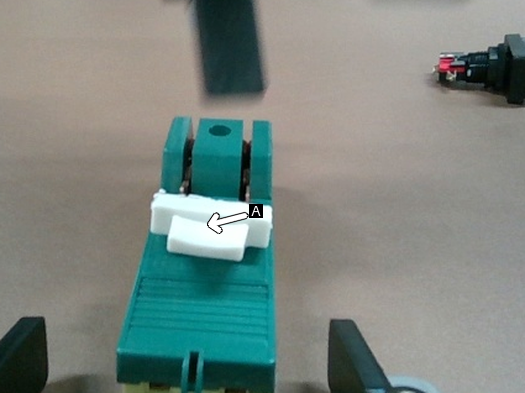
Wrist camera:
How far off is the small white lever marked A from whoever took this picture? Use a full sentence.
The picture puts the small white lever marked A at a depth of 15.5 centimetres.

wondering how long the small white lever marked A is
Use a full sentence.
Judging from the image, the small white lever marked A is about 3.9 centimetres long.

